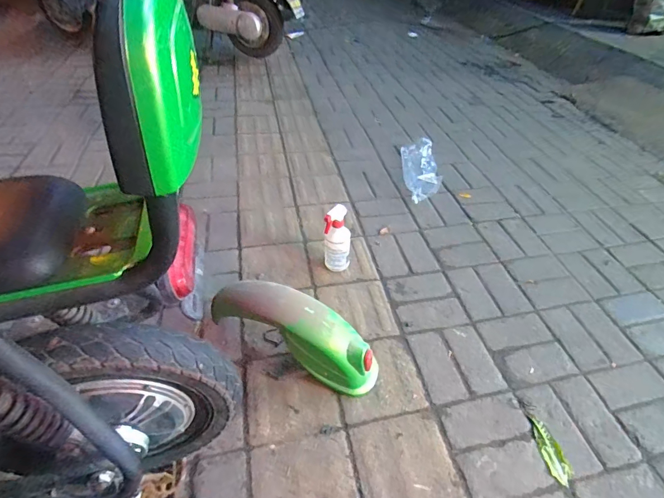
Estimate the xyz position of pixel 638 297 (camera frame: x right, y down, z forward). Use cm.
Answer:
(92.1, 14.7, 108.7)

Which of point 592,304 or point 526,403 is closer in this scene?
point 526,403

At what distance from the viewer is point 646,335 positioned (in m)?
0.989

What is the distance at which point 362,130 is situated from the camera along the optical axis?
6.018 feet

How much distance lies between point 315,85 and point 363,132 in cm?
68.4

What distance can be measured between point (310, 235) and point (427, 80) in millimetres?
1785

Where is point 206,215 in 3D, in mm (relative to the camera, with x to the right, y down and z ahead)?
(-418, -111, 1305)

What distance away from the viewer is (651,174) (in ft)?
5.333

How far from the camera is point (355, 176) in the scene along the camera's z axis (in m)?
1.551

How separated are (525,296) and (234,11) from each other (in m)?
2.271

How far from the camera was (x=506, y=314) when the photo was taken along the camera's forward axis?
1040mm

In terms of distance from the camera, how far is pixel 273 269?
112.8 centimetres

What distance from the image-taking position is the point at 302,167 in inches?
61.94

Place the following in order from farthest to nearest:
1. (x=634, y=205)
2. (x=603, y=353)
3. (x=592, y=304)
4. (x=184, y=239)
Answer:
(x=634, y=205) → (x=592, y=304) → (x=603, y=353) → (x=184, y=239)

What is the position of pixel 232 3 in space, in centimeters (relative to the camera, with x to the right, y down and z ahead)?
(-58.5, -145.2, 228.0)

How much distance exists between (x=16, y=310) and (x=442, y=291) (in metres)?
0.977

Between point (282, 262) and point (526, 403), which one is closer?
point (526, 403)

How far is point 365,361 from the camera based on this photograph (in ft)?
2.601

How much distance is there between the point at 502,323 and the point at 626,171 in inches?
47.36

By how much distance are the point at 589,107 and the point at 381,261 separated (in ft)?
6.419

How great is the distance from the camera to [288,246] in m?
1.198

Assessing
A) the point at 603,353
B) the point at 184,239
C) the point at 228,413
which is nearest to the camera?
the point at 184,239

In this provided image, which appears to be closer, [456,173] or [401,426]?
[401,426]
